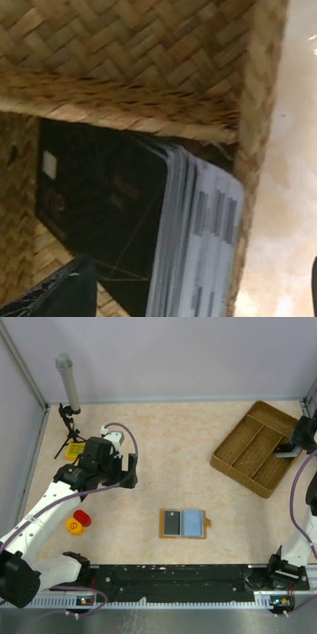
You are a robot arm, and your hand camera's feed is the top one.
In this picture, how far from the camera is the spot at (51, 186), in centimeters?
~21.2 centimetres.
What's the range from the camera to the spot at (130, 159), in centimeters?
~16.8 centimetres.
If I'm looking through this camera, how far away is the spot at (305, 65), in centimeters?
~19.7 centimetres.
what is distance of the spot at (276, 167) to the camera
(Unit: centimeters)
~20.7 centimetres.
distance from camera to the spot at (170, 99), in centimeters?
~18.7 centimetres.
